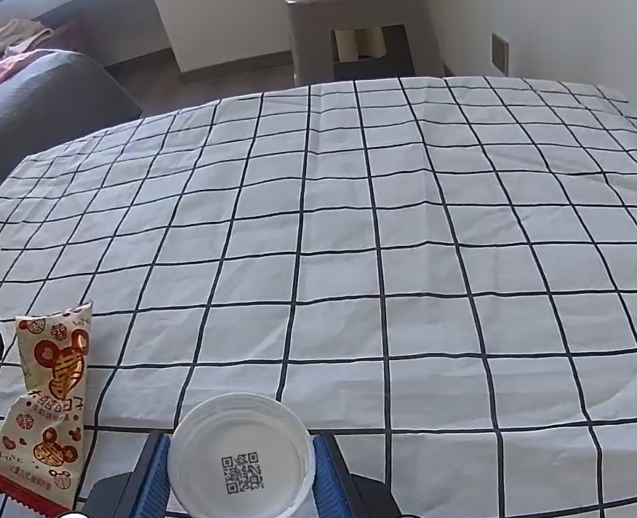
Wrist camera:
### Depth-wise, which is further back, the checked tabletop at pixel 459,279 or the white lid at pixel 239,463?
the checked tabletop

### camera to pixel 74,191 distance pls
roughly 14.8 inches

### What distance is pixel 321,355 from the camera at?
roughly 8.1 inches

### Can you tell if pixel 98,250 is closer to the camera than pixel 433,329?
nope

